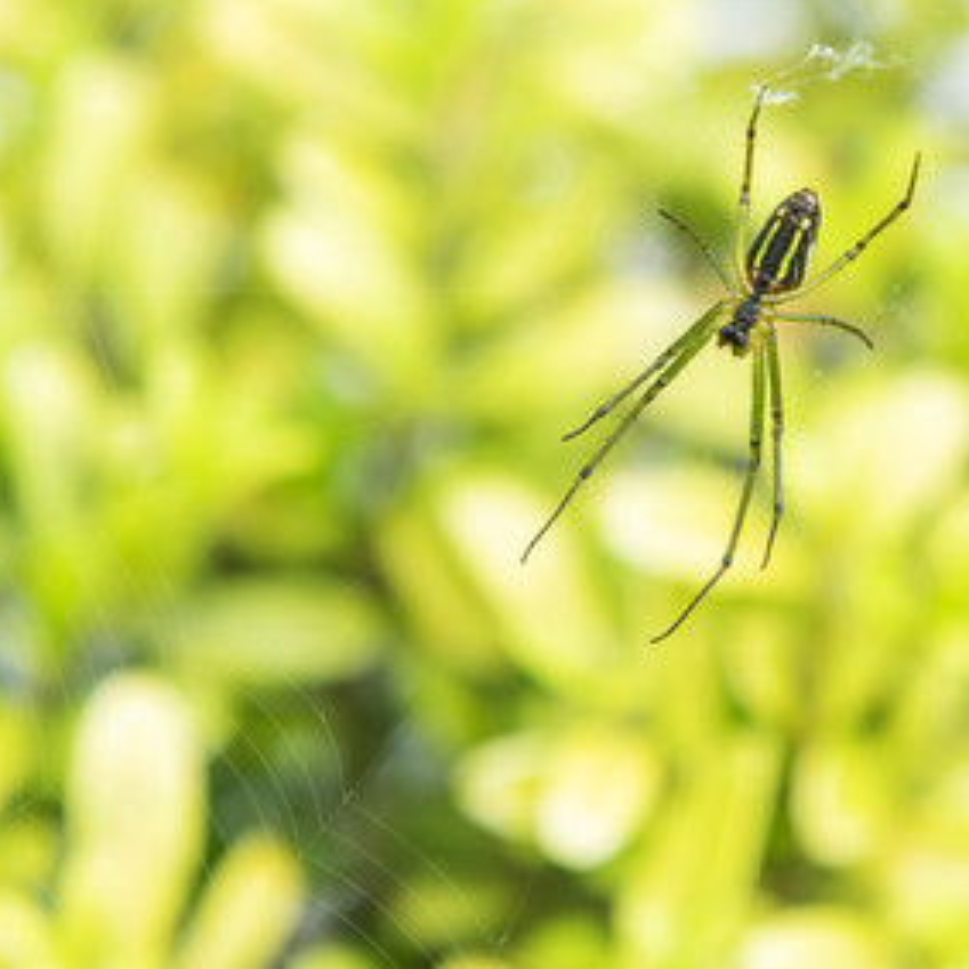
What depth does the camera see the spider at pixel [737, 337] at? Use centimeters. 16.4 cm
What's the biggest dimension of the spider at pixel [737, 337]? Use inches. 1.5 in
